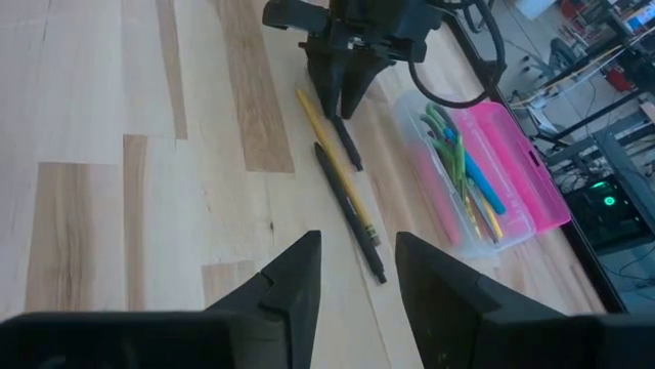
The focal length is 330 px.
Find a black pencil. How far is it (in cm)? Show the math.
Pixel: (353, 219)
Edge pixels: (316, 142), (384, 282)
Size in the image = √((384 - 316)² + (282 - 142)²) = 156 px
True size ≈ 14.6 cm
Distance = focal length × true size / size in the image = 330 × 14.6 / 156 = 30.9 cm
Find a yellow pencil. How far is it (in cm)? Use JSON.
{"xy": [308, 106], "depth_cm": 35.1}
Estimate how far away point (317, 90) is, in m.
0.363
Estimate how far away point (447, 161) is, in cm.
42.3
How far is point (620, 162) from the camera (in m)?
2.559
